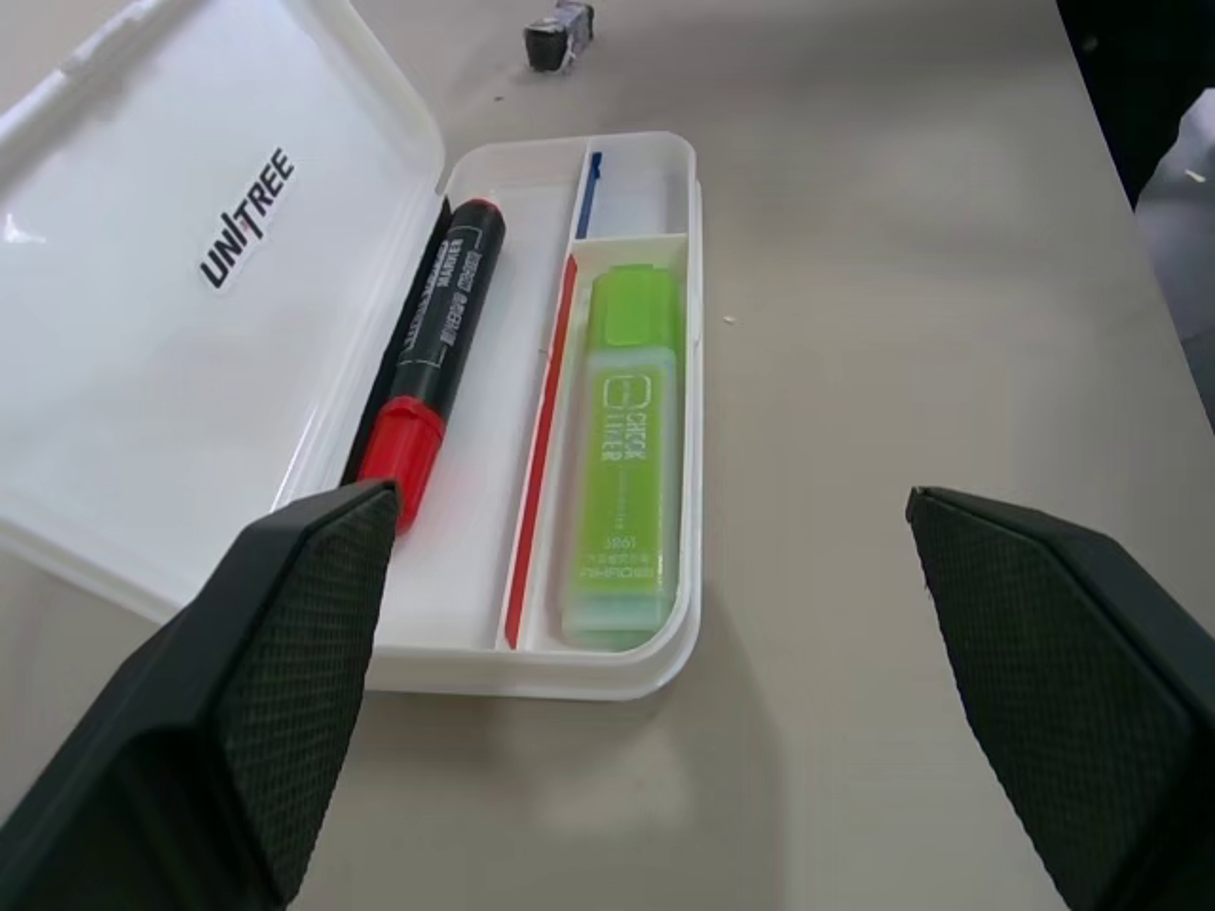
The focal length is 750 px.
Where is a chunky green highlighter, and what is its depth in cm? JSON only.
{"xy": [627, 558], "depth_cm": 15.7}
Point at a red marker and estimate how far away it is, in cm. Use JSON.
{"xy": [407, 435], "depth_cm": 18.0}
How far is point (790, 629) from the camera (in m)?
0.156
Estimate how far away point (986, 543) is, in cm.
8.2
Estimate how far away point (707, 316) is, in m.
0.215
